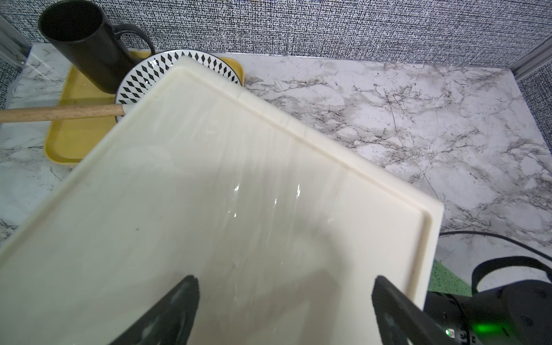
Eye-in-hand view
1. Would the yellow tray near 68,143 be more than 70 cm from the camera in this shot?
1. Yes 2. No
2
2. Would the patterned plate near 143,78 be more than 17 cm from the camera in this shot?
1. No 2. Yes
2
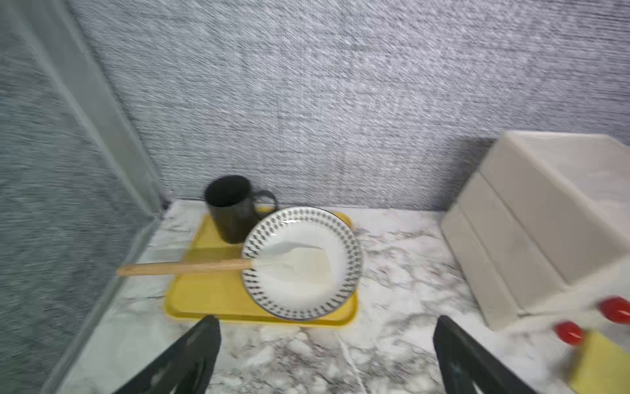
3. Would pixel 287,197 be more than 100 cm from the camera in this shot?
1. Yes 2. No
2
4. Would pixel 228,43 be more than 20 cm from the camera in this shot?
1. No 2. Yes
2
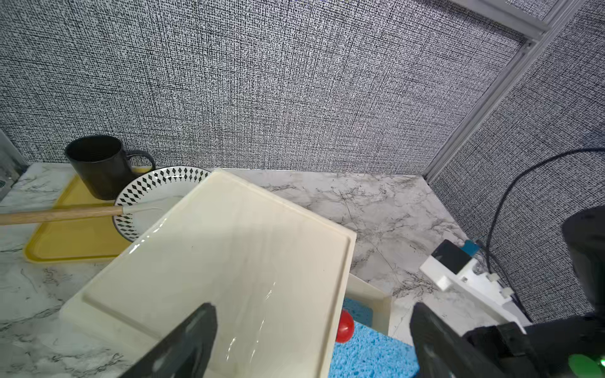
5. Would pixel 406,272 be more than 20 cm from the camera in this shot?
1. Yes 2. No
1
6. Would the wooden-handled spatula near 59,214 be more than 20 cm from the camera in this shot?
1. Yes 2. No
1
